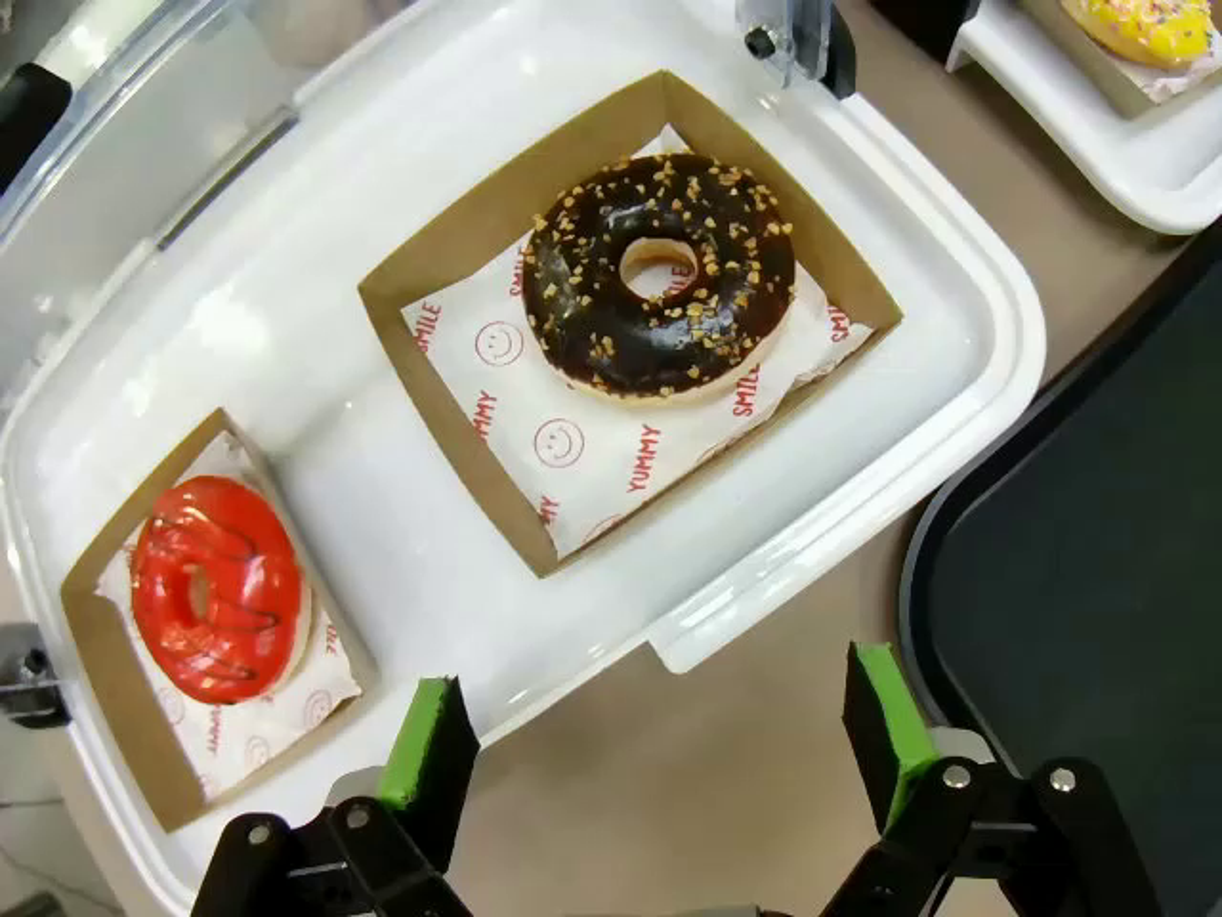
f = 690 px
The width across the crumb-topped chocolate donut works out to 89 millimetres.
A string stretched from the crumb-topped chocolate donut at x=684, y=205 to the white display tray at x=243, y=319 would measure 209 millimetres.
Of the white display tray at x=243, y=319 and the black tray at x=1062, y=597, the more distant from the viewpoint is the white display tray.
